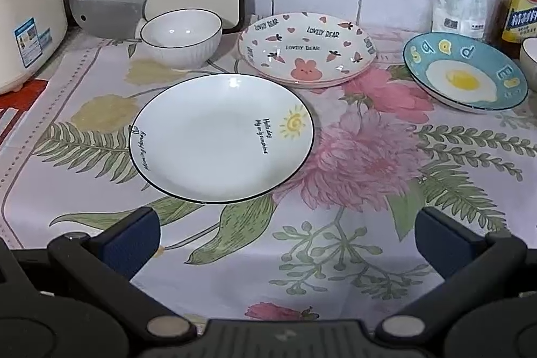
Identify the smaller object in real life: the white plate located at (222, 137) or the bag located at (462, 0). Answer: bag
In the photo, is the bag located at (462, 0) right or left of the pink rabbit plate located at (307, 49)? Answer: right
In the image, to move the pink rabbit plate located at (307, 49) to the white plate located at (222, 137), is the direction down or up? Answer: down
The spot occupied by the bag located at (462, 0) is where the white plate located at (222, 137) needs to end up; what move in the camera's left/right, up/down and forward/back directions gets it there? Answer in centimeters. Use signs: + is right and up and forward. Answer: (36.7, 21.8, 13.5)
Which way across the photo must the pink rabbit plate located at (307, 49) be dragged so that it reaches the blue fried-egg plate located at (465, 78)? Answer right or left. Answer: right
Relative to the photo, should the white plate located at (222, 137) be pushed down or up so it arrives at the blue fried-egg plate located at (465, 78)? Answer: up
